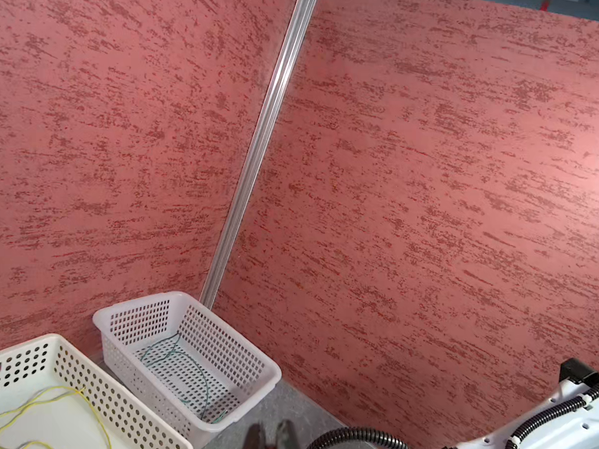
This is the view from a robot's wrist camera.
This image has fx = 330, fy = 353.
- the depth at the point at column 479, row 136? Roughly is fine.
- approximately 768 millimetres
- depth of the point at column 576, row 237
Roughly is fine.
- approximately 712 millimetres
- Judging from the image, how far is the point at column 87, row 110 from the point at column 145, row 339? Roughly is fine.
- approximately 500 millimetres
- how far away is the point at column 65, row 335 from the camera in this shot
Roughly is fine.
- approximately 595 millimetres
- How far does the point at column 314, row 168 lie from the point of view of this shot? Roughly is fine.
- approximately 902 millimetres
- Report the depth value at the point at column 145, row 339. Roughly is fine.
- approximately 750 millimetres
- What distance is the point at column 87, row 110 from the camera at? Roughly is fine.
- approximately 477 millimetres
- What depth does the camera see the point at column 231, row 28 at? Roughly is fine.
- approximately 685 millimetres
